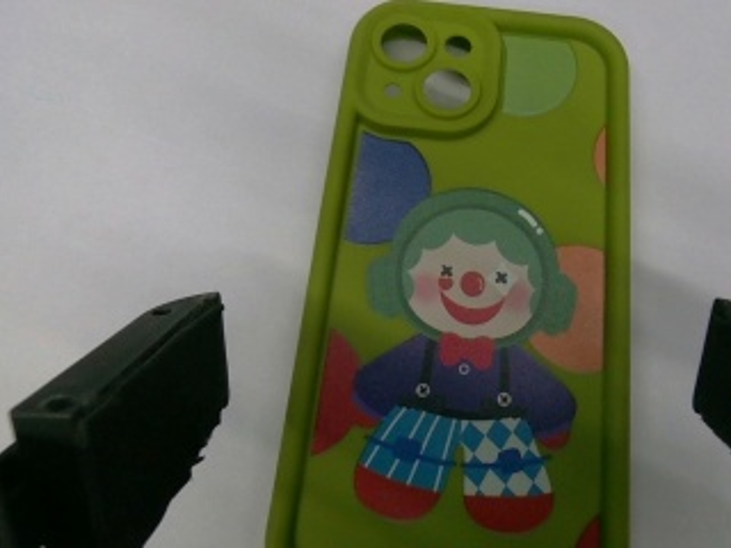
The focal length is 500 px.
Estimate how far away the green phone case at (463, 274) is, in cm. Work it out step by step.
Actual size: about 7.8 cm
Edge pixels: (311, 274), (629, 274)
Size in the image = 629 - 311 = 318 px
Distance from the camera = focal length * actual size / size in the image = 500 * 7.8 / 318 = 12.3 cm
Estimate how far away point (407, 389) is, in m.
0.116
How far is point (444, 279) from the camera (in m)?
0.122
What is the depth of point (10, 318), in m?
0.124
